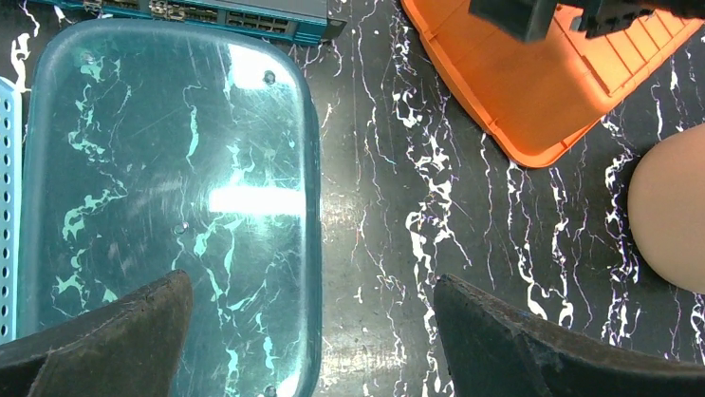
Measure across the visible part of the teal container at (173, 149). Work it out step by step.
Physical size: about 24.3 cm
Opposite edges: (21, 233), (320, 241)
Size in the image = sqrt((320 - 21)^2 + (241 - 233)^2) = 299 px
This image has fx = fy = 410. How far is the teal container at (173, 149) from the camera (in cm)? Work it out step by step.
Distance from the camera = focal length * physical size / size in the image = 410 * 24.3 / 299 = 33.3 cm
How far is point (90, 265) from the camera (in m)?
0.35
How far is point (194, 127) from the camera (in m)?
0.32
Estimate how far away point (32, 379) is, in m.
0.07
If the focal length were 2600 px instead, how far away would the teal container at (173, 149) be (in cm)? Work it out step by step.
Distance from the camera = focal length * physical size / size in the image = 2600 * 24.3 / 299 = 211.3 cm
